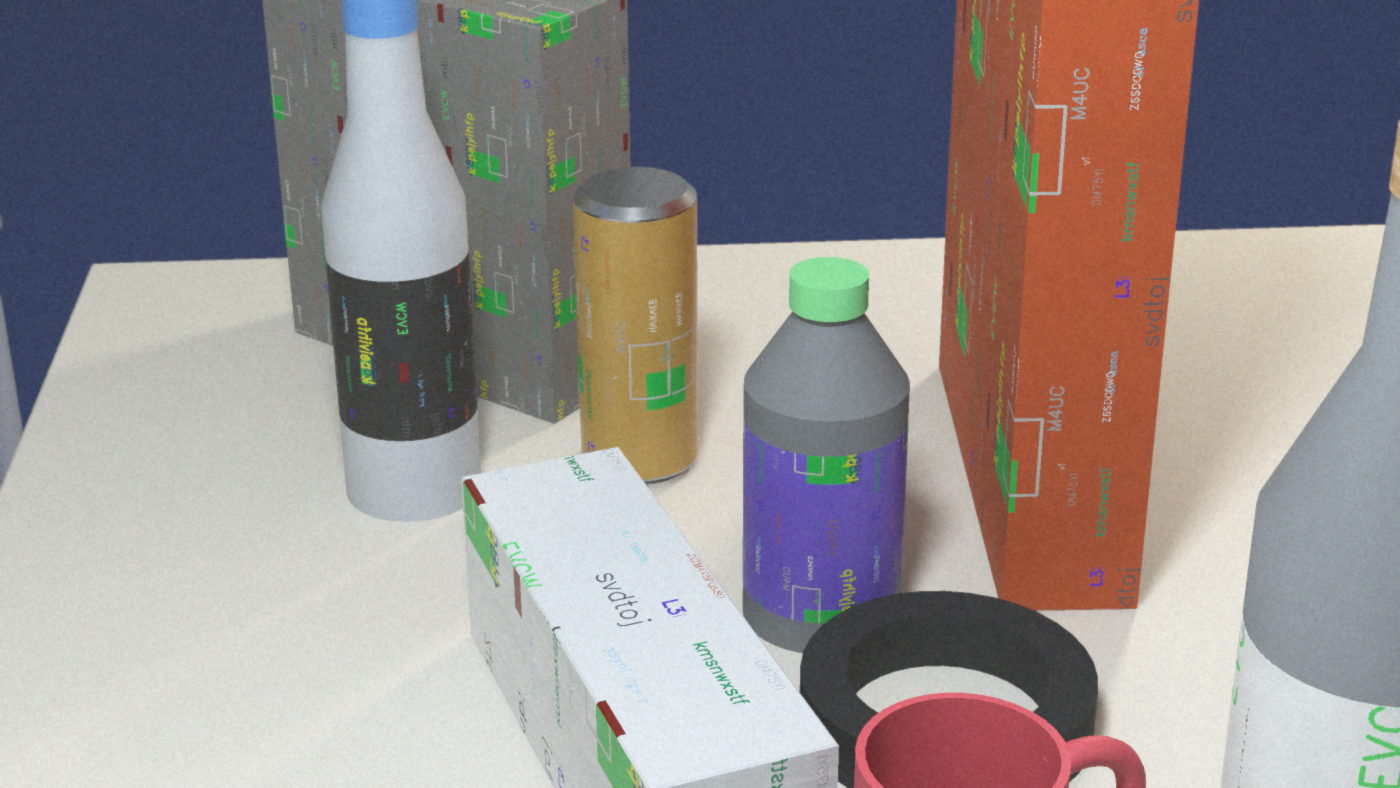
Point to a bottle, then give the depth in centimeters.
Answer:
[822,459], 86.0 centimeters

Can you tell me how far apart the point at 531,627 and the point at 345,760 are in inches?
3.61

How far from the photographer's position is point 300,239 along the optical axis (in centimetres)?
112.5

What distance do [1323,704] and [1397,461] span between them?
0.239ft

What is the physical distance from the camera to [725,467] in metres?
1.033

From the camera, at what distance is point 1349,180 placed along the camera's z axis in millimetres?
3070

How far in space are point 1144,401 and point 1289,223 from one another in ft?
7.067

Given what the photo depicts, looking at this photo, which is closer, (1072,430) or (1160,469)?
(1072,430)

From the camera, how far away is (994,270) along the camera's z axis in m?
0.931

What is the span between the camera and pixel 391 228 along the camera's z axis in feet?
3.045

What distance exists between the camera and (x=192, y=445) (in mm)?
1054

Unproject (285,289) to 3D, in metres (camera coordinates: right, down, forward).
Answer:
(-0.218, -0.055, 1.202)

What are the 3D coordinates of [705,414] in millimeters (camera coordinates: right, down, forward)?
(3, 10, 1078)

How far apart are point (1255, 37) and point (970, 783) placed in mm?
3008

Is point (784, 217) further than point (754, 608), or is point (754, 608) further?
point (784, 217)

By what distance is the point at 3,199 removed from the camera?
303.4 centimetres

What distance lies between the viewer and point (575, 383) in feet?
3.523

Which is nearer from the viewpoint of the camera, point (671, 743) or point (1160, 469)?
point (671, 743)
